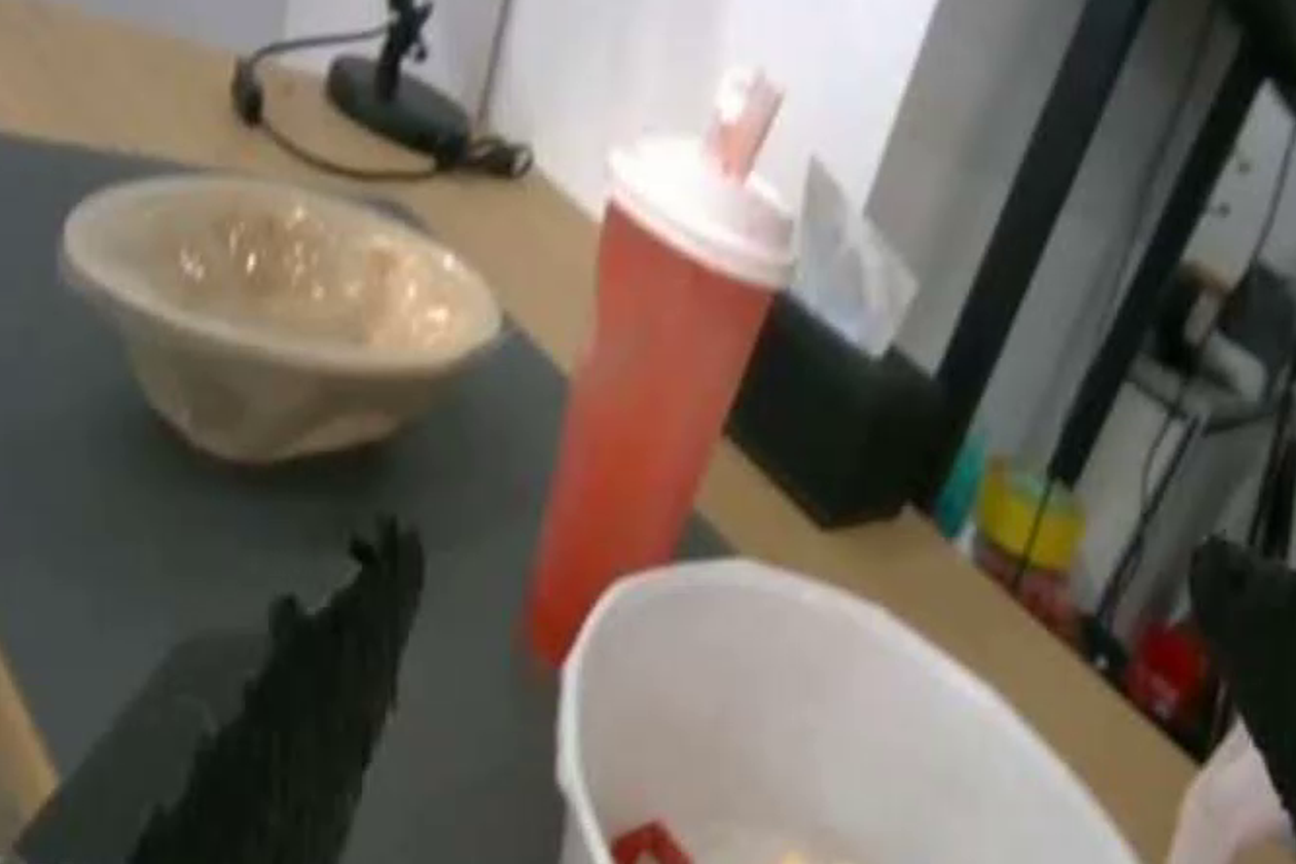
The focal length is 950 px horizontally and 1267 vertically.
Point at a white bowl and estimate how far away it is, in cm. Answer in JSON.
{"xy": [240, 261], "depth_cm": 51.3}
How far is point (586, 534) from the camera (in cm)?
42.5
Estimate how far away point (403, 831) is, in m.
0.368
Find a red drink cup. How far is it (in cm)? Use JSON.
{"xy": [693, 236], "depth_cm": 36.8}
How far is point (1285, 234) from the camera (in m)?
2.449
